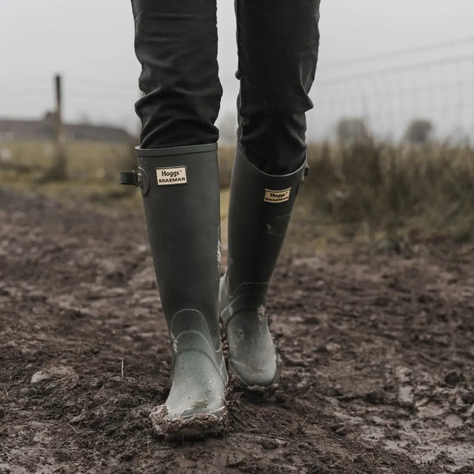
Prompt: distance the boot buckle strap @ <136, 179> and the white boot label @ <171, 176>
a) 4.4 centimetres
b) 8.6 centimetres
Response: b)

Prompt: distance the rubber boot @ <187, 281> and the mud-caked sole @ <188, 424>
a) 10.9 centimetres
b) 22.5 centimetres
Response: b)

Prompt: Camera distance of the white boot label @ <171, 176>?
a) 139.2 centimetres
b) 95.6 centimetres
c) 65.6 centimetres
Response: a)

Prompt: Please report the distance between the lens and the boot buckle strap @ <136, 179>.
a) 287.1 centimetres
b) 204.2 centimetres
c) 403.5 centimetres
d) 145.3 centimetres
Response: d)

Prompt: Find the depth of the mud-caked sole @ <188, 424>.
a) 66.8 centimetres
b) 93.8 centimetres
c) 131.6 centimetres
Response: c)

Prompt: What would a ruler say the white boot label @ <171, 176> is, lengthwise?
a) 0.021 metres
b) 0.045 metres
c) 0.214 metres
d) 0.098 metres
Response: b)

